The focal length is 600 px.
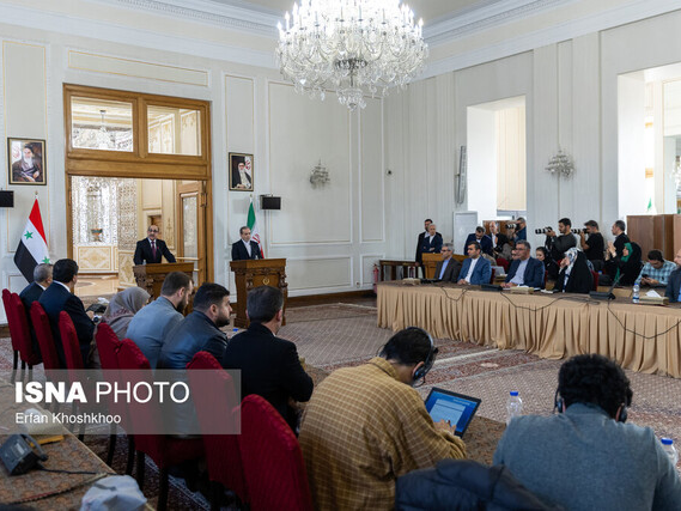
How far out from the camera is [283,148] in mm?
11244

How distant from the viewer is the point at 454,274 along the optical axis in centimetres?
856

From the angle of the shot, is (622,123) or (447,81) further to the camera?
(447,81)

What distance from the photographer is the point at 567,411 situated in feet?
5.29

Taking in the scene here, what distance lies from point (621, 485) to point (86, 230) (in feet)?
56.9

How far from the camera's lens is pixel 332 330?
8.54 metres

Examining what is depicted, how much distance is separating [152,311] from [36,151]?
247 inches

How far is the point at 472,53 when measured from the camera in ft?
36.0

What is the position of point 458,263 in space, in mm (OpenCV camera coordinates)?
(1714, 121, 8652)

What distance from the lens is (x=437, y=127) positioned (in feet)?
38.5

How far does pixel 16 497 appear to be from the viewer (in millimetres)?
1812

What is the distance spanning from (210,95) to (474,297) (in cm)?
589

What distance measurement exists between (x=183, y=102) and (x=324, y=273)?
409cm

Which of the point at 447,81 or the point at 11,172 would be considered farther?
the point at 447,81

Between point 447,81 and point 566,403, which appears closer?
point 566,403

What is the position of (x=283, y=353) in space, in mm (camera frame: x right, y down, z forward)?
(-251, 429, 2639)

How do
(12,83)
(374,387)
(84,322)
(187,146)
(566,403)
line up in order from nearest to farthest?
1. (566,403)
2. (374,387)
3. (84,322)
4. (12,83)
5. (187,146)

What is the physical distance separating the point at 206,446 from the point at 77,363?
1.60 m

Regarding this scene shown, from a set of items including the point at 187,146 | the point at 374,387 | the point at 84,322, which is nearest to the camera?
the point at 374,387

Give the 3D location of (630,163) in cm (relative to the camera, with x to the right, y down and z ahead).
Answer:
(447, -142, 917)

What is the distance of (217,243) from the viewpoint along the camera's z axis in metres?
10.4

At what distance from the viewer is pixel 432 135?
11.8m
